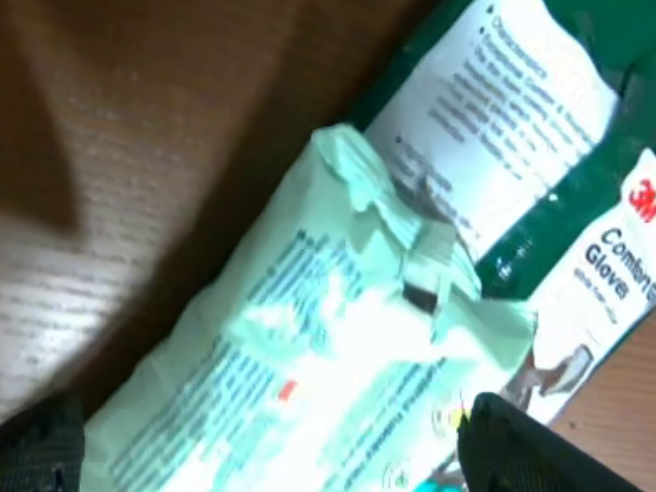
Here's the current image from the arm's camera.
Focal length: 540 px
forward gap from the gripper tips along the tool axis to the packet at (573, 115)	0.060 meters
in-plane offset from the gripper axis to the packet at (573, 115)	0.075 meters to the right, 0.040 meters up
